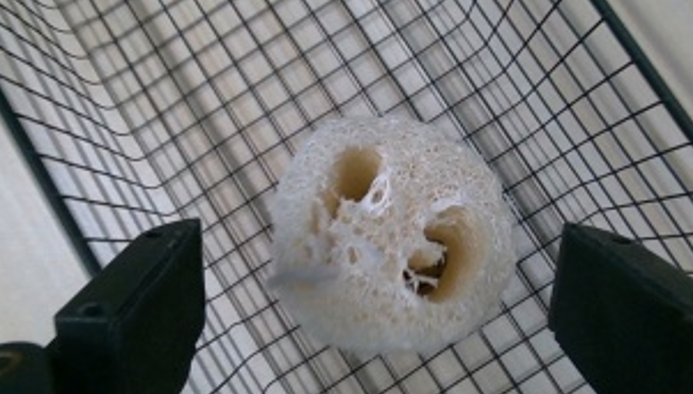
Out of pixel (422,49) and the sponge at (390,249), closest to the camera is the sponge at (390,249).
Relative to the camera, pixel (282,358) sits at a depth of 20 cm.
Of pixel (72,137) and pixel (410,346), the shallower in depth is pixel (410,346).
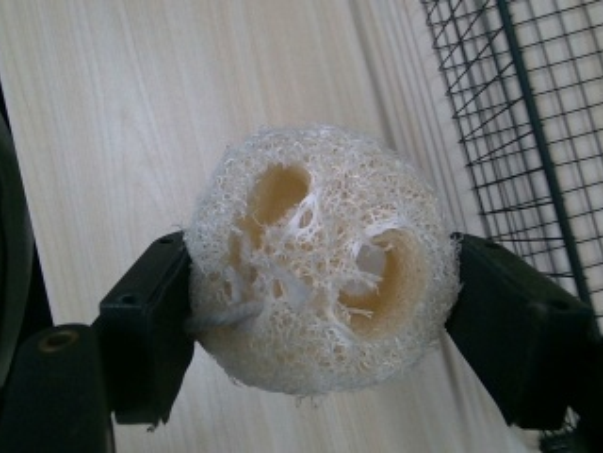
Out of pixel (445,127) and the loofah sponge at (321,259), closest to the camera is the loofah sponge at (321,259).
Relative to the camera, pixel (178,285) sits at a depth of 7 cm.
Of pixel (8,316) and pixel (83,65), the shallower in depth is pixel (83,65).
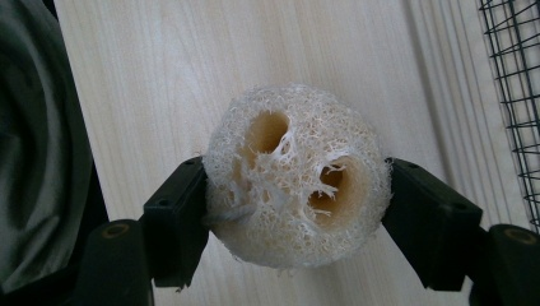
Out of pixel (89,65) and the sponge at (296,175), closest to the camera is the sponge at (296,175).
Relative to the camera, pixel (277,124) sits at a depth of 8 cm.
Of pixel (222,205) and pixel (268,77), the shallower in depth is pixel (222,205).
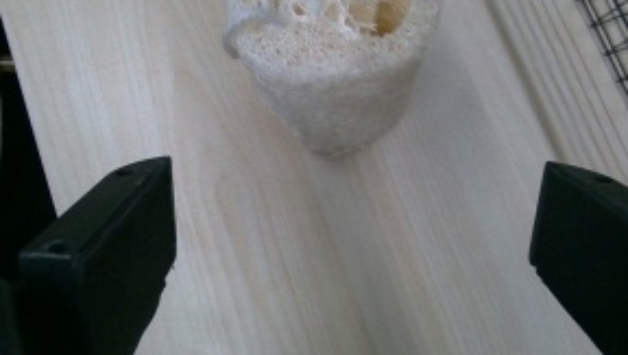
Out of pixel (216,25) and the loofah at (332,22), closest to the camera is the loofah at (332,22).
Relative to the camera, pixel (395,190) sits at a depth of 20 cm.
